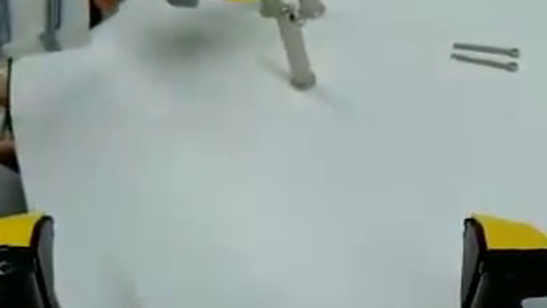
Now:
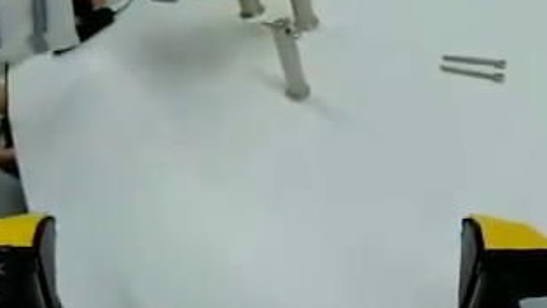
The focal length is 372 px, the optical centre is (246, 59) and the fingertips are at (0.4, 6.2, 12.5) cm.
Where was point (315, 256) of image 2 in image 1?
[317, 250]
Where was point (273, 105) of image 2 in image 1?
[279, 95]
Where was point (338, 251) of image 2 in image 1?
[340, 244]
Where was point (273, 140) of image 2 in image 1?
[278, 132]
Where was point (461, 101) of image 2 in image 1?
[470, 91]
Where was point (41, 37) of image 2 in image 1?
[53, 34]
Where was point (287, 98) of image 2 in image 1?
[292, 88]
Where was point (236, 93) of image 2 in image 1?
[242, 83]
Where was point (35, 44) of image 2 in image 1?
[48, 41]
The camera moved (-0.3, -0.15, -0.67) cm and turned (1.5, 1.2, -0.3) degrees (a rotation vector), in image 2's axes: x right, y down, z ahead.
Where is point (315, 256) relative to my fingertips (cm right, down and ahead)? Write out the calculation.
Same point in image 1: (317, 250)
Lens distortion: too large to triangulate
Estimated depth ≈ 17.3 cm
Right of the camera ≈ 3.6 cm
Down from the camera ≈ 10.3 cm
Offset = (right, down, depth) − fingertips = (3.6, 10.3, 17.3) − (0.4, 6.2, 12.5) = (3.2, 4.1, 4.8) cm
Would closing now pinch that exact spot? no
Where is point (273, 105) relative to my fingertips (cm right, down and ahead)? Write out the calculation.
Same point in image 1: (279, 95)
Lens distortion: small
Without the rotation = (279, 95) rotated by (-1.5, -1.2, 0.3) degrees = (271, 105)
Shift in x = 271 − 273 = -2 px, too small to triangulate
Estimated depth ≈ 28.1 cm
Right of the camera = (x − centre x) × depth / focal length = (273 − 246) × 28.1 / 372 = 2.0 cm
Down from the camera = (y − centre y) × depth / focal length = (105 − 59) × 28.1 / 372 = 3.5 cm
Offset = (right, down, depth) − fingertips = (2.0, 3.5, 28.1) − (0.4, 6.2, 12.5) = (1.6, -2.7, 15.6) cm
Would closing now pinch that exact spot? no
